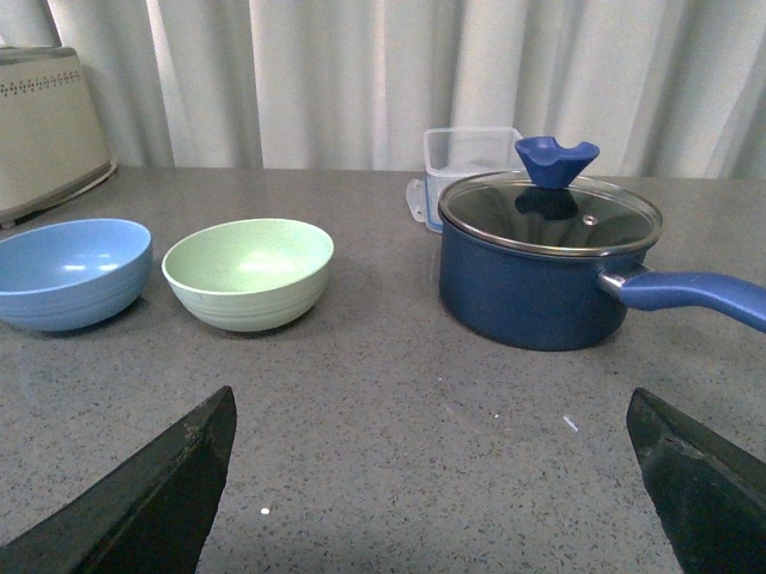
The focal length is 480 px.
### Determine if the end effector, advanced 50 cm along its pointing direction, would still be short of the green bowl at (251, 274).
No.

### how much to nudge the hand left or right for the blue bowl at (86, 286)
22.7 cm to the left.

### What distance is the blue handle at (648, 292) from the camera at?
29.3 cm.

